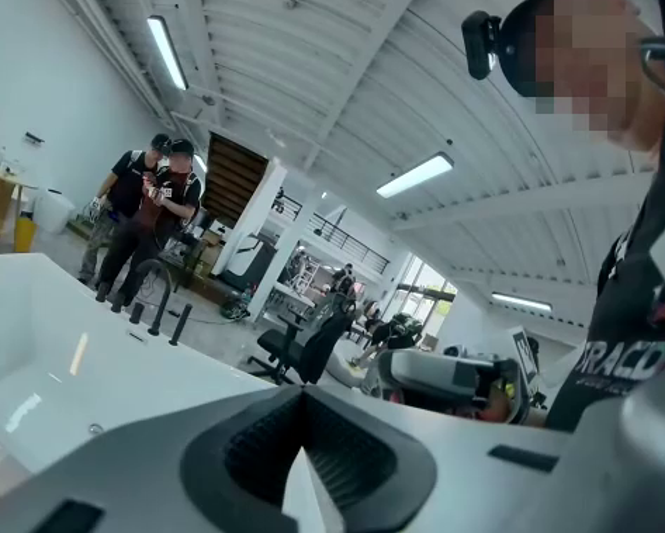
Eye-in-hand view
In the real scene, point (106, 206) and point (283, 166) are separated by 2.7m, point to point.
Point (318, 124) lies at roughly 2.3m from the camera.
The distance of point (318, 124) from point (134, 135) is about 3.2m.
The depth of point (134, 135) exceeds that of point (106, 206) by 1.2m.
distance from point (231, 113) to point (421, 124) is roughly 2.7m
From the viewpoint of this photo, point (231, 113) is 2.6m away.
